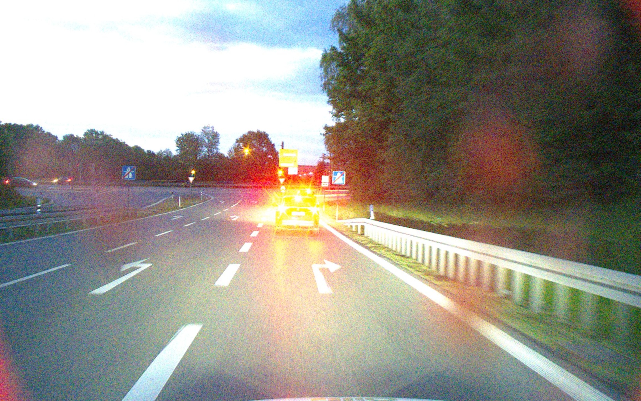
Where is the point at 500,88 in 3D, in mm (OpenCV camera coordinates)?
(4754, -2831, 14698)

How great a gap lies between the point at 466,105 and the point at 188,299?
1103 cm

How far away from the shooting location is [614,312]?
23.6 ft

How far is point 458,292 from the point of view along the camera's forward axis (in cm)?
913

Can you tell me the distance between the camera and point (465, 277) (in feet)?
36.2

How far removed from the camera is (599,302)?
7.28 metres

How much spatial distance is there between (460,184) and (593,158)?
7.83 m

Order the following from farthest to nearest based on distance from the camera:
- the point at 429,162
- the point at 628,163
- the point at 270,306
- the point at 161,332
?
the point at 429,162 > the point at 628,163 > the point at 270,306 > the point at 161,332

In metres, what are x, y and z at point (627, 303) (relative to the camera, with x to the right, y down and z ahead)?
(3.22, 1.08, 5.74)

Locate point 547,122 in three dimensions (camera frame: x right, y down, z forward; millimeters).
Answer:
(4745, -1525, 11566)

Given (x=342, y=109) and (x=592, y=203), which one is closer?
(x=592, y=203)

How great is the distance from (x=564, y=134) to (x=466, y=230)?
14.2ft

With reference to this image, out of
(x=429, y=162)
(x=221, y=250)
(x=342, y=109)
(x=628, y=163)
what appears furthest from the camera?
(x=342, y=109)

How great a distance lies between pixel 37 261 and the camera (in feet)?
42.7

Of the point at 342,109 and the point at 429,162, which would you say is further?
the point at 342,109

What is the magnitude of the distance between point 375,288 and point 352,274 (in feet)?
6.62

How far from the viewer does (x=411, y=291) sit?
9049mm

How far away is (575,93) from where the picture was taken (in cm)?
1074

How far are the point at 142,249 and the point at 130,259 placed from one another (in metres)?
2.61

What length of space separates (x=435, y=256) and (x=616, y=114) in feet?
16.1

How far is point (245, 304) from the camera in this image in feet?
25.6

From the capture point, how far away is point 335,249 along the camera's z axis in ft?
55.8
